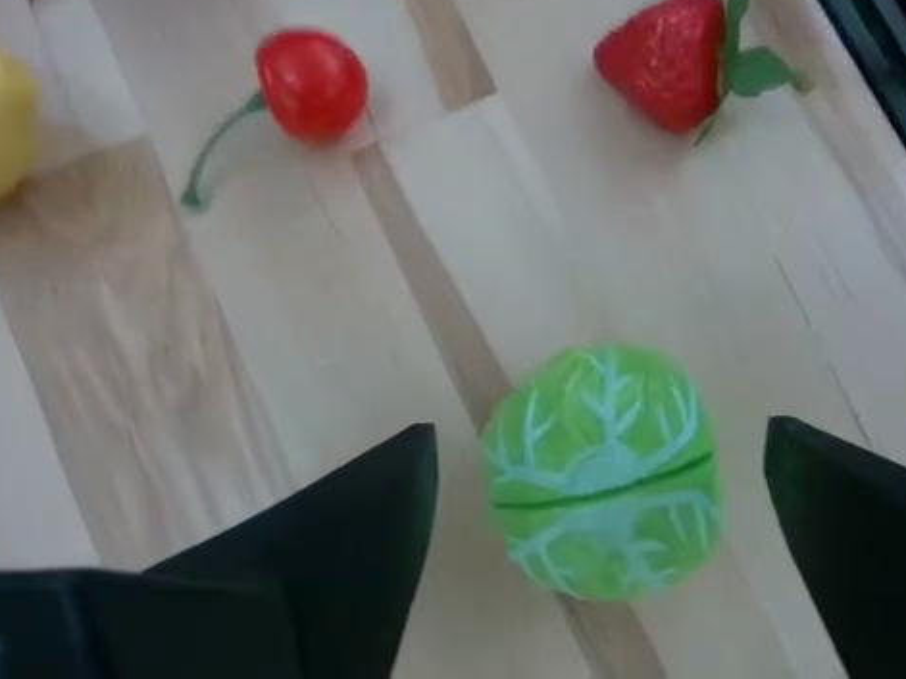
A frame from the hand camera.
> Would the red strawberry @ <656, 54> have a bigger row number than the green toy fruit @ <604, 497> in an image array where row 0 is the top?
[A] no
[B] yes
A
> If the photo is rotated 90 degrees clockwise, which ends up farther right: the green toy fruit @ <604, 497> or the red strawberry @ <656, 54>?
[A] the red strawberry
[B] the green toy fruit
A
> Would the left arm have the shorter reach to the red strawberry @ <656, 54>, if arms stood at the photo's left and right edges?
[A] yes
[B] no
B
